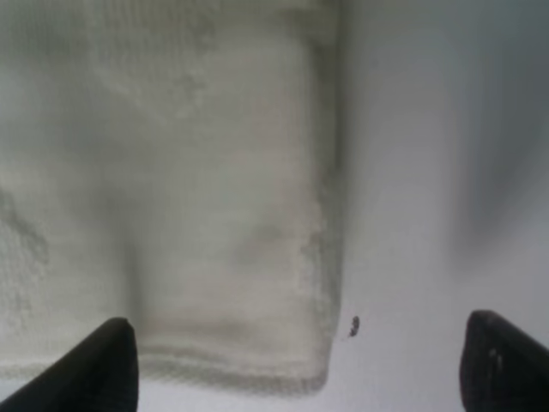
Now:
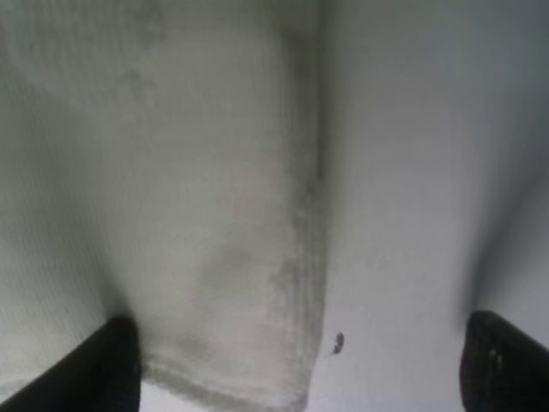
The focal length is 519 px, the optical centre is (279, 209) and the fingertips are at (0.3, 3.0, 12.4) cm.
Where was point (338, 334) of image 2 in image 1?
[354, 317]
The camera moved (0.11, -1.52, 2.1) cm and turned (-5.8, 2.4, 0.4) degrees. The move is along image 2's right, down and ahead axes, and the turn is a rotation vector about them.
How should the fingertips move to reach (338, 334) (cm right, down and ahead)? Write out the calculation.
In image 1: (354, 317)
Lens distortion: small
With the camera's turn undone = (354, 317) rotated by (5.8, -2.4, -0.4) degrees = (331, 262)
Shift in y = 262 - 334 = -72 px
Pixels from centre = 262 - 209 = 53 px
Depth = (focal length * move down - pixels from centre * move ahead) / shift = (519 * (-1.52) - 53 * 2.1) / (-72) = (-788.88 - 111.3) / (-72) = -900.18 / (-72) = 12.5 cm
Right of the camera = (x - centre x) * depth / focal length = (338 - 279) * 12.5 / 519 = 1.4 cm
Down from the camera = (y - centre y) * depth / focal length = (334 - 209) * 12.5 / 519 = 3.0 cm
Offset = (right, down, depth) - fingertips = (1.4, 3.0, 12.5) - (0.3, 3.0, 12.4) = (1.1, 0.0, 0.1) cm
Would the fingertips close on that exact spot? yes
